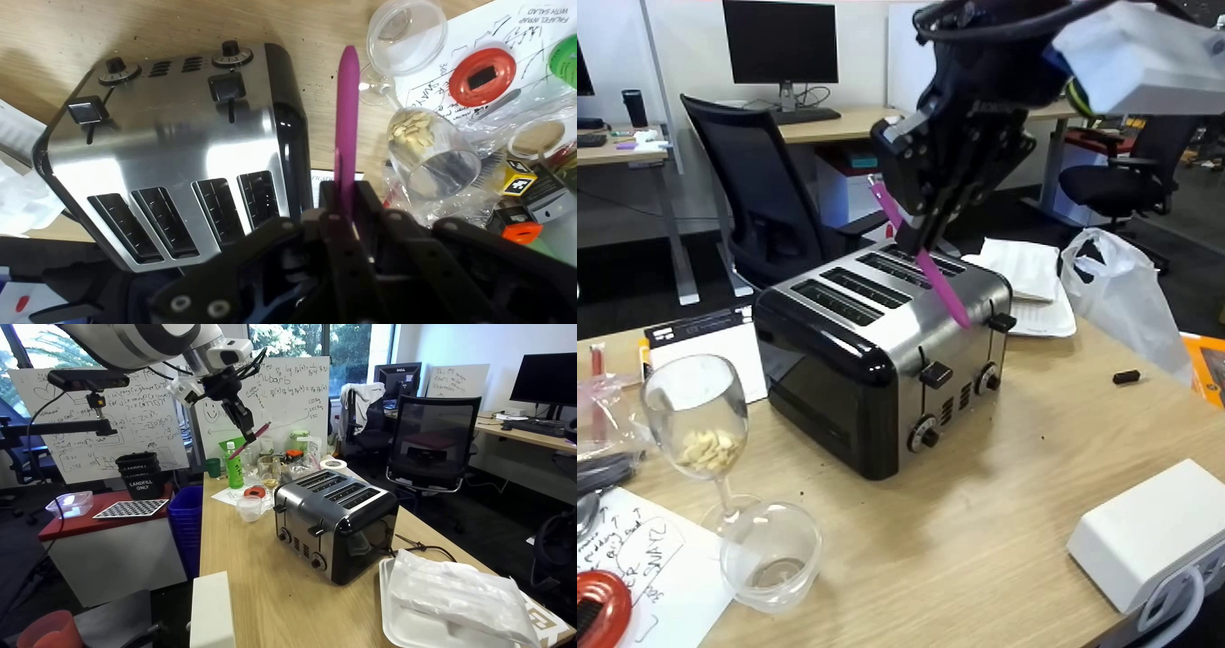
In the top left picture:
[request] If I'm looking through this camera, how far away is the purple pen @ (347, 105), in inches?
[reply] It's roughly 6.2 inches from the lens.
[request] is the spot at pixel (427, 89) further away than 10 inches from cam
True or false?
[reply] true
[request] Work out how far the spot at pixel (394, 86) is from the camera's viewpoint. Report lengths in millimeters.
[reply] The spot at pixel (394, 86) sits about 524 millimeters away.
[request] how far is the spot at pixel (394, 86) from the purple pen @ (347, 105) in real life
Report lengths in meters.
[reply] Around 0.404 meters, point to point.
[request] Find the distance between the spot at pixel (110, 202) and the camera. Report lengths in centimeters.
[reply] Around 37.9 centimeters.
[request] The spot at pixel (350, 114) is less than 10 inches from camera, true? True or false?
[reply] true
